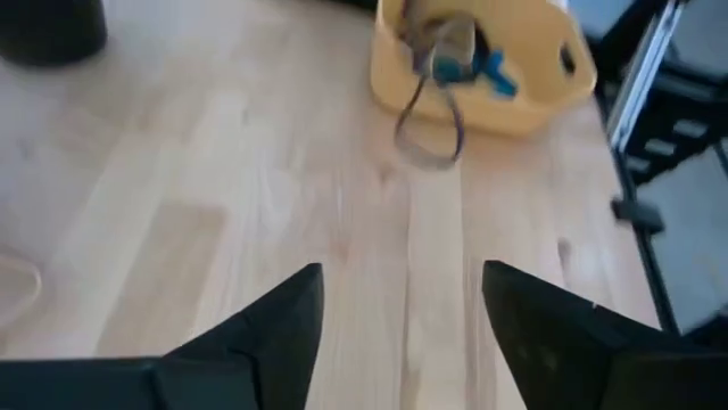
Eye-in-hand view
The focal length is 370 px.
**Question:** Nudging the yellow bin located at (529, 29) so it sits nearer the image's vertical centre line means moving it which way, left or right?
**Answer:** left

**Question:** Which half of the photo could you skip when looking for the part of the dark pot located at (51, 29), right or left?
**Answer:** right

